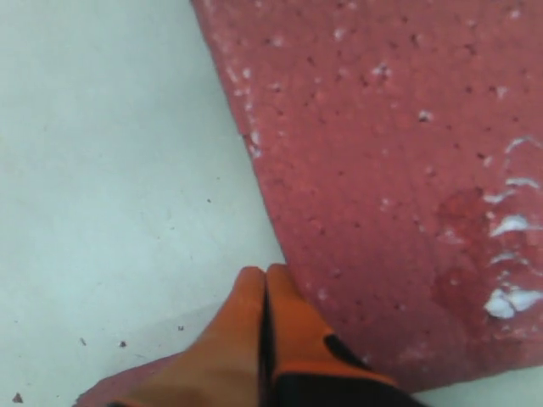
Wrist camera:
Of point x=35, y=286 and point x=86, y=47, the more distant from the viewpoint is point x=35, y=286.
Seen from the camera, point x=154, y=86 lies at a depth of 13.5 centimetres.
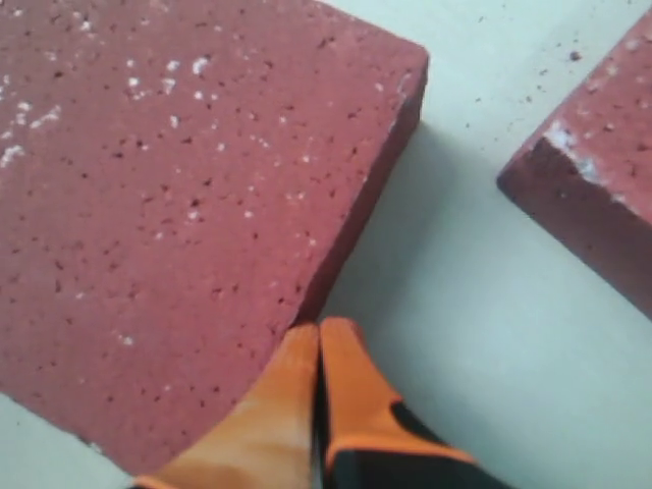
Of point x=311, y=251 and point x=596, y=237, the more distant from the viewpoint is point x=596, y=237.
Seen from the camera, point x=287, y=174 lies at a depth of 12.1 centimetres.
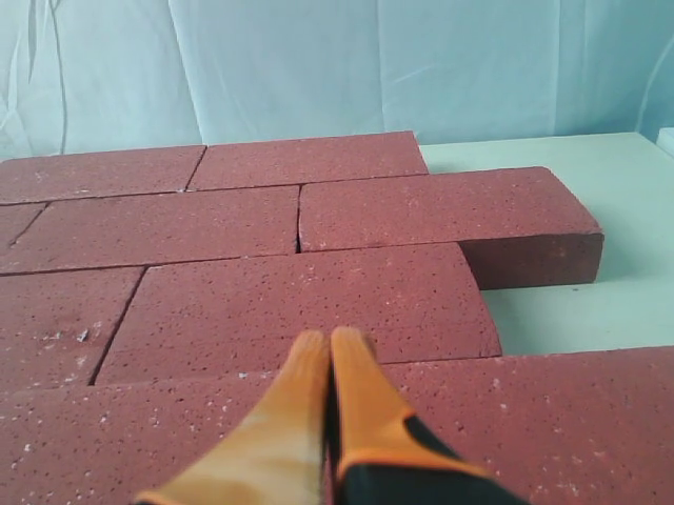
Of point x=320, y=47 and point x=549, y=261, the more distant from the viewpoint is point x=320, y=47.
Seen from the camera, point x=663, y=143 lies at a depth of 62.1 centimetres.
